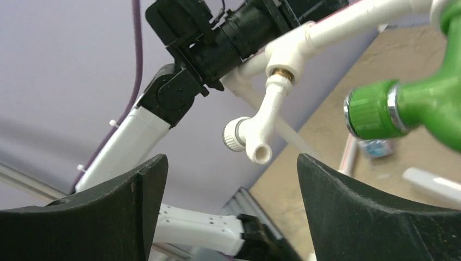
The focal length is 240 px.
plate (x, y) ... no plate visible
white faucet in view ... Y
